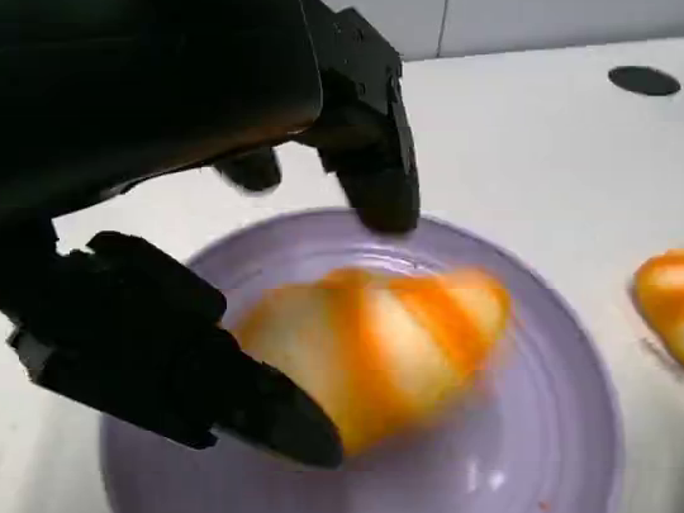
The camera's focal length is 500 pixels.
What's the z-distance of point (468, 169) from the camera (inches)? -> The range from the camera to point (468, 169) is 12.6 in.
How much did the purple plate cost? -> Can't tell from the photo
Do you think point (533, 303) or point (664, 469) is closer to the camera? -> Depth-wise, of point (533, 303) and point (664, 469), the nearer is point (664, 469).
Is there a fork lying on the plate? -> No, there isn't
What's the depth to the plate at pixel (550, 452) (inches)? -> In this image, the depth of the plate at pixel (550, 452) is roughly 7.4 in.
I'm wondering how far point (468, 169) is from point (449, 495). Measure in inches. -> In the real scene, point (449, 495) and point (468, 169) are separated by 8.0 in, point to point.
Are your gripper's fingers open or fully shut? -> Open
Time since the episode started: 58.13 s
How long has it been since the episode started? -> It has been 58.13 seconds since the episode started.
